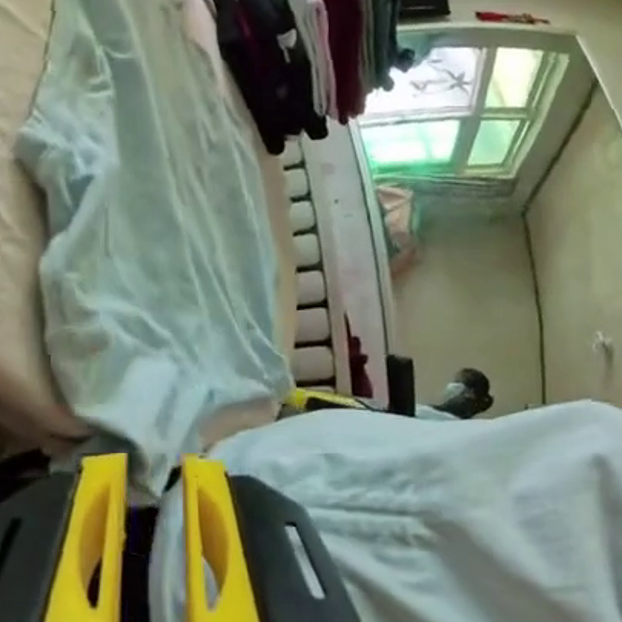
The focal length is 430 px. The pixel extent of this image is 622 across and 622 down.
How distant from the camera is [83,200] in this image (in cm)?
22.5

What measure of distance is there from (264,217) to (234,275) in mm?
223

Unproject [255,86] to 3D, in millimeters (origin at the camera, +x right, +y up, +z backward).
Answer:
(-74, 436, -821)

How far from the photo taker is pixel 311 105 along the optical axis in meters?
0.90

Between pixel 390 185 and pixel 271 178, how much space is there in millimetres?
3087

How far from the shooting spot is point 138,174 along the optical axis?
31.4 cm

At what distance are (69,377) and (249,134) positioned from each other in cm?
64.1

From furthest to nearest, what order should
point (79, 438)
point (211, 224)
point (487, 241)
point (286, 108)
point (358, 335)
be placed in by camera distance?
point (487, 241) → point (358, 335) → point (286, 108) → point (211, 224) → point (79, 438)

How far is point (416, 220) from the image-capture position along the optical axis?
13.253ft

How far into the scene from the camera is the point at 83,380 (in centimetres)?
19.9

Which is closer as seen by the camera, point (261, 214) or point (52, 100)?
point (52, 100)

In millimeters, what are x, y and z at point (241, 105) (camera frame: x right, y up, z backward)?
(-100, 389, -798)

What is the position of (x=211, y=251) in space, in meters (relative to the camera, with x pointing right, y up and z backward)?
(-0.098, 0.063, -0.447)

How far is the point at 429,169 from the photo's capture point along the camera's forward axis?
381.6 centimetres

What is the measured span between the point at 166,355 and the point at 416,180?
3.87 meters

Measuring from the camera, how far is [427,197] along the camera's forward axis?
415.7 centimetres

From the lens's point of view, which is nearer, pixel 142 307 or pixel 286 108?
pixel 142 307

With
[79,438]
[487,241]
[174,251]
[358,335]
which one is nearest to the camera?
[79,438]

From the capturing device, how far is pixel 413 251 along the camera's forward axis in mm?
4146

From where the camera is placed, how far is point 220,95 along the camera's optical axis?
0.62m

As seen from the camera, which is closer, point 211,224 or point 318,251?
point 211,224

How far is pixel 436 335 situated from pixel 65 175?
408.6 cm

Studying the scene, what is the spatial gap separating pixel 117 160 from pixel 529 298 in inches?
171.15
